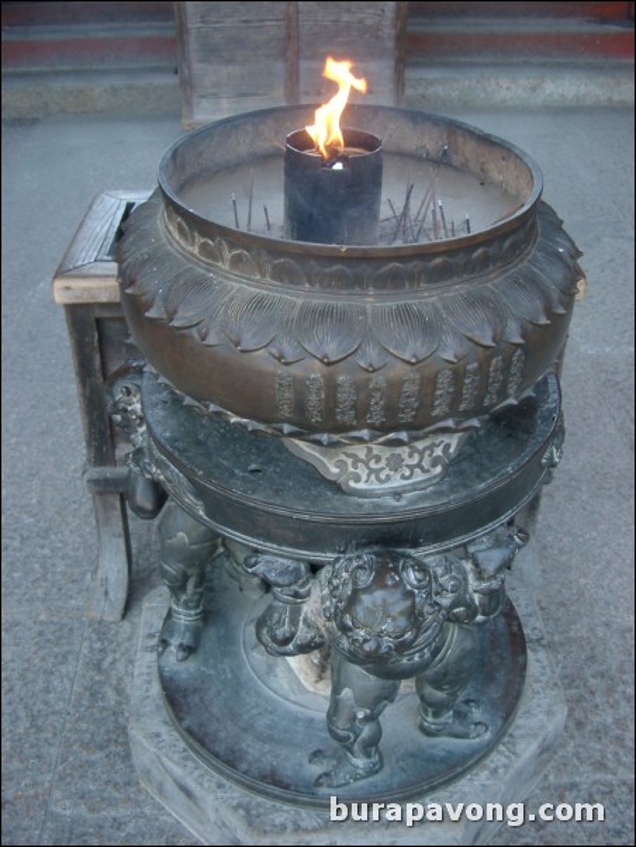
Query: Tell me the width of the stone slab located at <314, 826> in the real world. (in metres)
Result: 0.82
